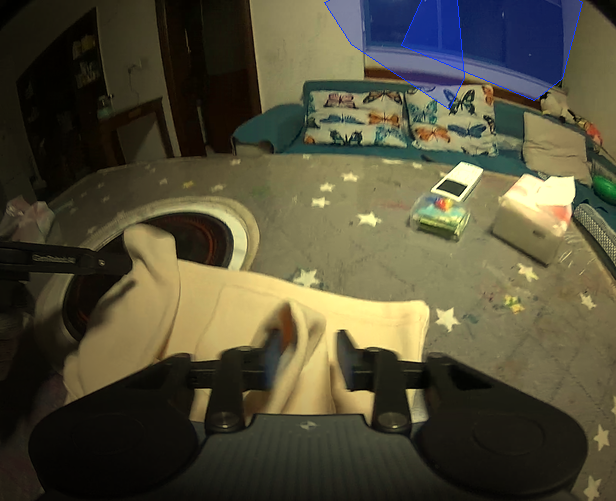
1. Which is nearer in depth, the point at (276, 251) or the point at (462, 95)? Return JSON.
{"value": "point at (276, 251)"}
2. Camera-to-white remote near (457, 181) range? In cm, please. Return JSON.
{"value_cm": 37.6}
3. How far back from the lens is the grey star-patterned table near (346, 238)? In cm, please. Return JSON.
{"value_cm": 30.4}
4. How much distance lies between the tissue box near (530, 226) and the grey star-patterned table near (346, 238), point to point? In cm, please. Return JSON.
{"value_cm": 21.5}
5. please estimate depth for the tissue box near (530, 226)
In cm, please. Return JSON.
{"value_cm": 24.4}
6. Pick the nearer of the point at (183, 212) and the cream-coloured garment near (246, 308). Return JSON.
{"value": "cream-coloured garment near (246, 308)"}
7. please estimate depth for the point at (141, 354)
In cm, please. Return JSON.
{"value_cm": 16.6}
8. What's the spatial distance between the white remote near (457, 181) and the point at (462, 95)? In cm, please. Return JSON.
{"value_cm": 157.5}
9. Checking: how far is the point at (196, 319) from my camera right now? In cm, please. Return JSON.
{"value_cm": 20.0}
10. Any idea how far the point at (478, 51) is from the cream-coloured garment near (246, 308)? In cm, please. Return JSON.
{"value_cm": 296.9}
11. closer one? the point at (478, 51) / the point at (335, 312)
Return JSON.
{"value": "point at (335, 312)"}
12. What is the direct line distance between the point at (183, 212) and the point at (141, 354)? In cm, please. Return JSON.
{"value_cm": 27.2}
